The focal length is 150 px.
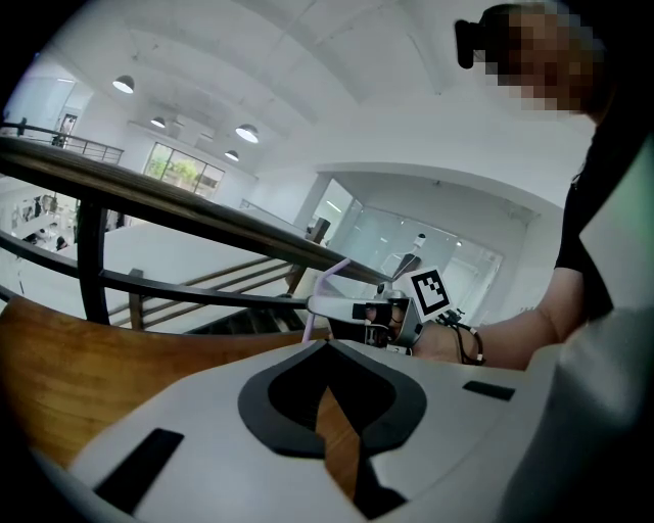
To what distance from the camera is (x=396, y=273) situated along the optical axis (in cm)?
133.9

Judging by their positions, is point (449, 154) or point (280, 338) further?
point (449, 154)

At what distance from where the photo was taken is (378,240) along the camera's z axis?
3.754 m

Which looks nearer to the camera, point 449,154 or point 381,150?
point 449,154

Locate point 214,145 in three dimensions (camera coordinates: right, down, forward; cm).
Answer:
(-428.8, -444.7, 428.8)

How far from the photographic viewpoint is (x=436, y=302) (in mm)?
165

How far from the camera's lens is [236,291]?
6.442ft

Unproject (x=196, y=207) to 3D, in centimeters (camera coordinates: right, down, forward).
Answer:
(-25.7, -10.7, 24.5)

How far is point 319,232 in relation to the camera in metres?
2.280

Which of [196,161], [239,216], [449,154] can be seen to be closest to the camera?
[239,216]

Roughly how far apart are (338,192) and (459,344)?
180.81 inches

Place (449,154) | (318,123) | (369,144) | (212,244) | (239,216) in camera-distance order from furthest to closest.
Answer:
(318,123) → (369,144) → (212,244) → (449,154) → (239,216)

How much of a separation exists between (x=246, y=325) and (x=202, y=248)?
3.974 feet

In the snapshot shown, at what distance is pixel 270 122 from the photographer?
352.3 cm

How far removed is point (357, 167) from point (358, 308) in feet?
7.856

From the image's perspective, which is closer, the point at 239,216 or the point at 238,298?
the point at 239,216

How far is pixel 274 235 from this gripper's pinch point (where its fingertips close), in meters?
0.329

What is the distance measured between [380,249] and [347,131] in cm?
264.2

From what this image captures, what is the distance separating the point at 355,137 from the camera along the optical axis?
2.044m

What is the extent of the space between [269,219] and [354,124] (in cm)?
221.7

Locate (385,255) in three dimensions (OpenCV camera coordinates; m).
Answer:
(1.416, -0.133, 3.535)

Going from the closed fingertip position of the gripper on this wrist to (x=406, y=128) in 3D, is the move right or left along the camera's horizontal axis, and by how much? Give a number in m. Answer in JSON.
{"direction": "right", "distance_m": 1.002}

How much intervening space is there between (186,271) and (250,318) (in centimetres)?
105.9

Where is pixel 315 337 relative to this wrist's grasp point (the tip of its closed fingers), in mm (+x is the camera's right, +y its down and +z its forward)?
(-50, 237, 442)

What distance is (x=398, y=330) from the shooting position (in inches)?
6.65

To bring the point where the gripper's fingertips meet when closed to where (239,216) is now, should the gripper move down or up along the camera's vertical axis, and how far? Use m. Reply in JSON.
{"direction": "up", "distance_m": 0.157}

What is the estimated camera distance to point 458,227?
2494 millimetres
